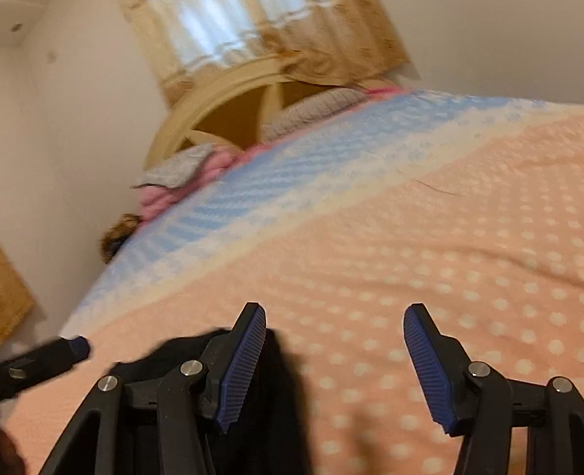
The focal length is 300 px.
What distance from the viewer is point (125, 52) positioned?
153.9cm

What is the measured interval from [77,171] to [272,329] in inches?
94.34

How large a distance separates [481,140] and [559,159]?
0.542 ft

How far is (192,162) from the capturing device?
1393 millimetres

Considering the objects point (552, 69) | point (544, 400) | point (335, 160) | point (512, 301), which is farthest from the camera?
point (552, 69)

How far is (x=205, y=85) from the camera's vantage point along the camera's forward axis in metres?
1.634

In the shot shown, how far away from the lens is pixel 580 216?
0.485 feet

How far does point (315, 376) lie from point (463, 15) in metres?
1.915

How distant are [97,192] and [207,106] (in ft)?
3.584

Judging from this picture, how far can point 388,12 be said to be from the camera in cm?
141.3

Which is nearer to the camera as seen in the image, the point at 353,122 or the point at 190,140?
the point at 353,122

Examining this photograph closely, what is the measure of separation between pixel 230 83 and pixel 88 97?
1.145 m

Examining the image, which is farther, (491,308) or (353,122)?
(353,122)

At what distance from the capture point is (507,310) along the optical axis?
14.4 centimetres

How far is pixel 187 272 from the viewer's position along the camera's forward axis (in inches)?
19.76

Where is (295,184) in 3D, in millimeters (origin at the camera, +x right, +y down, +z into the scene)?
(6, -110, 618)

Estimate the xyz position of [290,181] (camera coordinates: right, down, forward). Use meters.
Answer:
(-0.005, -0.121, 0.654)

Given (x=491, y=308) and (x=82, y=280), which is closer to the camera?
(x=491, y=308)

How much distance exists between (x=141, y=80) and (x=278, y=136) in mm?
1096

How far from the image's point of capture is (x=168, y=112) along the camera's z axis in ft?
5.661

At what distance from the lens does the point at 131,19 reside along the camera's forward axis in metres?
1.403

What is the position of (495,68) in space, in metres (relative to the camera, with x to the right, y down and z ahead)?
(1.100, -0.944, 1.188)

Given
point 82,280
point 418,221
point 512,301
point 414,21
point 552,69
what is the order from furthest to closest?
1. point 82,280
2. point 414,21
3. point 552,69
4. point 418,221
5. point 512,301
